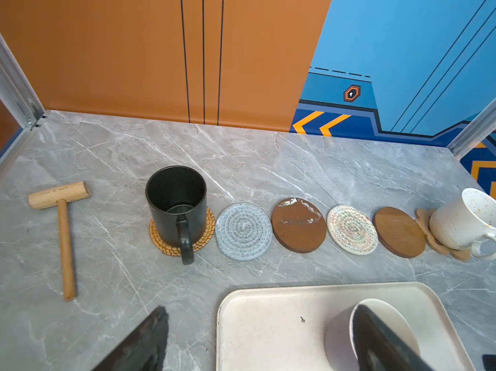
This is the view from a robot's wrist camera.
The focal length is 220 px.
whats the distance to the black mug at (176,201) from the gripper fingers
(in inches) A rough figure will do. 13 in.
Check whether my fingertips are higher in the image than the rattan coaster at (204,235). No.
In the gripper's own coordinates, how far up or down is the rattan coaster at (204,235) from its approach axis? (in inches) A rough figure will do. 6 in down.
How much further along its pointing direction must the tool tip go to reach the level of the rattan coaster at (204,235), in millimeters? 250 mm.
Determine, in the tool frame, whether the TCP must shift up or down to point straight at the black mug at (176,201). Down.
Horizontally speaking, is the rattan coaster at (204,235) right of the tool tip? No.
